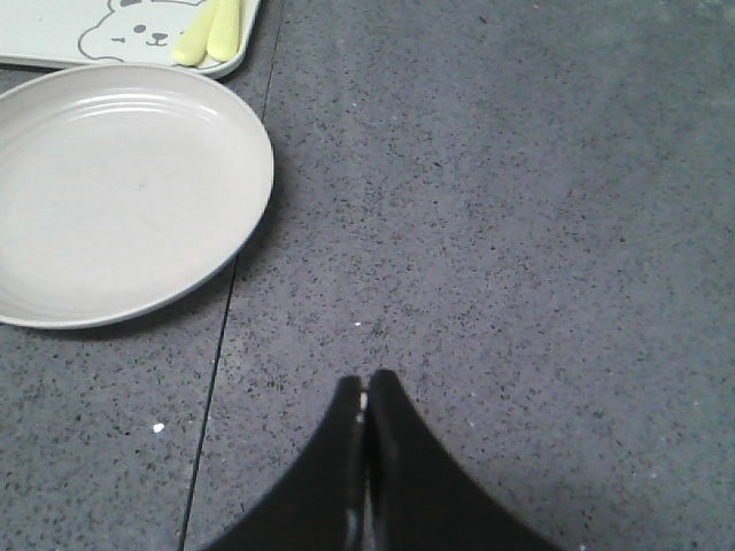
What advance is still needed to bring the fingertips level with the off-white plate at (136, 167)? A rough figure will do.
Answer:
Around 10 inches
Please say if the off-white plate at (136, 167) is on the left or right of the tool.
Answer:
Left
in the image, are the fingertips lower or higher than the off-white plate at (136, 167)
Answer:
Lower
